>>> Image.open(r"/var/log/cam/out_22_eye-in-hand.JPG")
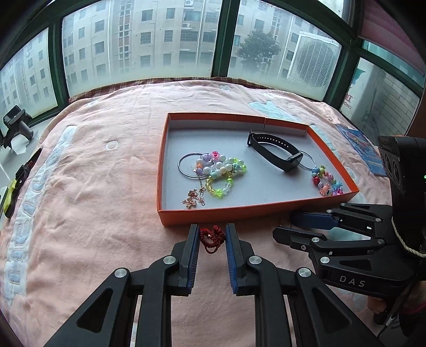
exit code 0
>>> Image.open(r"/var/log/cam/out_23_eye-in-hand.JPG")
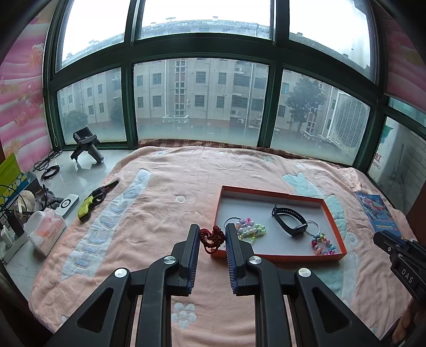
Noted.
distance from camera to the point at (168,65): 0.51 metres
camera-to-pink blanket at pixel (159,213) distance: 0.36 metres
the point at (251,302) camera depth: 0.21 metres
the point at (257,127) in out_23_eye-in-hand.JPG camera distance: 0.65 metres
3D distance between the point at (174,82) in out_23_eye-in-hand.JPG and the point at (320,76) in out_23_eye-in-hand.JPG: 0.61 metres
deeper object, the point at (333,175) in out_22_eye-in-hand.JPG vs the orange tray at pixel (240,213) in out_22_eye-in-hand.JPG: The point at (333,175) in out_22_eye-in-hand.JPG
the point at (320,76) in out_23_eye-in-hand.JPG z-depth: 0.45 metres
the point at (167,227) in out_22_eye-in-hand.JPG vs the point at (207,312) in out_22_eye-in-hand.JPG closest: The point at (207,312) in out_22_eye-in-hand.JPG
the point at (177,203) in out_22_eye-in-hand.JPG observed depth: 0.18 metres
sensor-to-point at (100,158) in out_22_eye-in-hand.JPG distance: 0.21 metres
